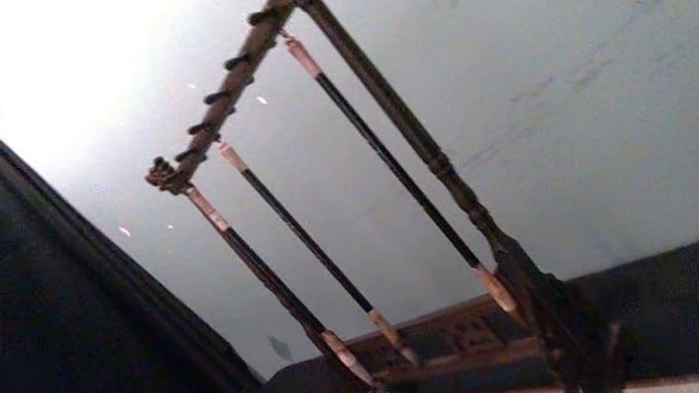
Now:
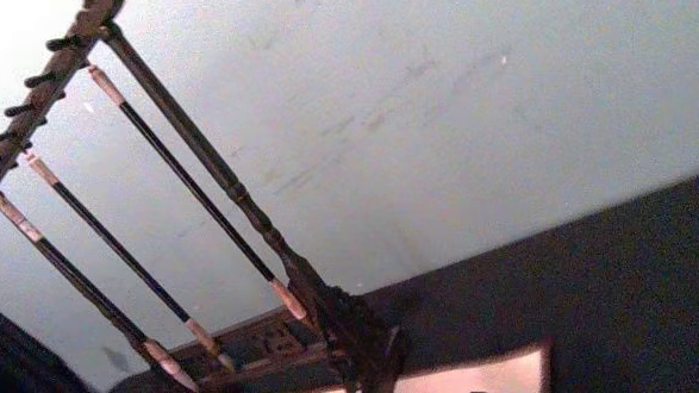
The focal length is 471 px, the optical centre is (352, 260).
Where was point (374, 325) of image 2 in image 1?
[592, 321]
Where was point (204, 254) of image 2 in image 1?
[370, 243]
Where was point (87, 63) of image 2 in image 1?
[284, 35]
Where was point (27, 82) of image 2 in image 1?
[227, 65]
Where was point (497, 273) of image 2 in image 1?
out of view
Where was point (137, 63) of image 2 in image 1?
[335, 27]
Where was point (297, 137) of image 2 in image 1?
[482, 107]
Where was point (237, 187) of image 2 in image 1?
[440, 159]
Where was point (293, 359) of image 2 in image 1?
[489, 356]
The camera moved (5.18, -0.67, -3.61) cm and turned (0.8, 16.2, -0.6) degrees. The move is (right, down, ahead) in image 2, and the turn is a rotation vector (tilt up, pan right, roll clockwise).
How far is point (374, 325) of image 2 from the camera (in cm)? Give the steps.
In image 1: (592, 321)
Lens distortion: small
Without the rotation = (592, 321) rotated by (-0.8, -16.2, 0.6) degrees = (442, 323)
Shift in x = 442 − 374 = 68 px
Pixels from centre = 442 − 352 = 90 px
Depth = (focal length × move right − pixels from centre × move ahead) ÷ shift = (471 × 5.18 − 90 × (-3.61)) ÷ 68 = (2439.78 − (-324.9)) ÷ 68 = 2764.68 ÷ 68 = 40.7 cm
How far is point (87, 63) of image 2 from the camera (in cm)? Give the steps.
In image 1: (284, 35)
Lens distortion: small
Without the rotation = (284, 35) rotated by (-0.8, -16.2, 0.6) degrees = (142, 23)
Shift in x = 142 − 87 = 55 px
Pixels from centre = 142 − 352 = -210 px
Depth = (focal length × move right − pixels from centre × move ahead) ÷ shift = (471 × 5.18 − (-210) × (-3.61)) ÷ 55 = (2439.78 − 758.1) ÷ 55 = 1681.68 ÷ 55 = 30.6 cm
